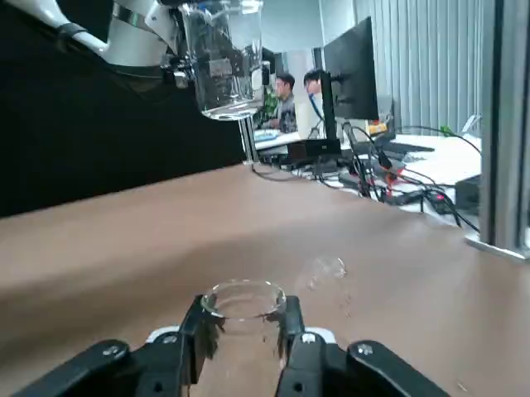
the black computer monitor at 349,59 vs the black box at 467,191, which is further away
The black computer monitor
